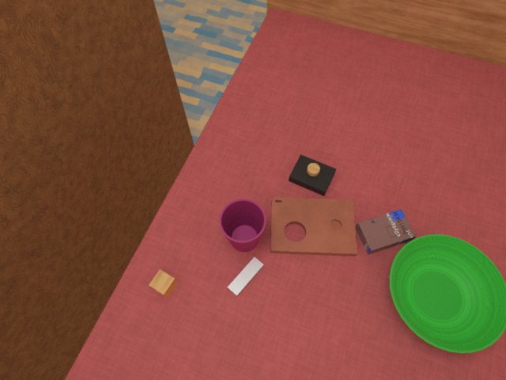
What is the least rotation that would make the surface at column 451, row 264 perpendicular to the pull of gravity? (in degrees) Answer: 35
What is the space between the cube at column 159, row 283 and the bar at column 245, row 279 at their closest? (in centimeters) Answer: 8
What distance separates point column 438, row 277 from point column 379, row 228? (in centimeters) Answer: 12
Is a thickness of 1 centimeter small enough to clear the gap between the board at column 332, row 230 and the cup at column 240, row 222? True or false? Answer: True.
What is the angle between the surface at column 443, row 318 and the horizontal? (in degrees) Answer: 2
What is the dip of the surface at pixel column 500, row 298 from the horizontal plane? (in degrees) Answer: 60
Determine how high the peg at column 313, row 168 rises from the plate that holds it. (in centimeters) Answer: 1
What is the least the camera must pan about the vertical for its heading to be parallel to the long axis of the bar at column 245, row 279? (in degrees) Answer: 43
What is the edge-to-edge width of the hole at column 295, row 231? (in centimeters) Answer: 4
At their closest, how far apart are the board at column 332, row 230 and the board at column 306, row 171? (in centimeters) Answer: 1
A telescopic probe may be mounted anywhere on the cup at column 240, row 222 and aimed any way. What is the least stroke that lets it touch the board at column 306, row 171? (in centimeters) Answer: 11
